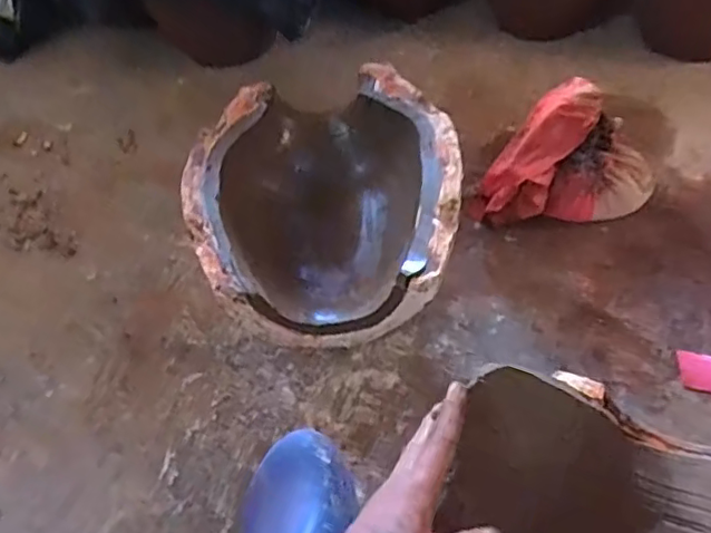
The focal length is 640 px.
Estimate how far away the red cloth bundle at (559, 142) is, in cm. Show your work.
Opposite edges: (466, 196), (651, 195)
Physical size ≈ 22.8 cm
Size in the image = √((651 - 466)² + (196 - 195)²) = 185 px
Depth = focal length · physical size / size in the image = 640 · 22.8 / 185 = 78.9 cm
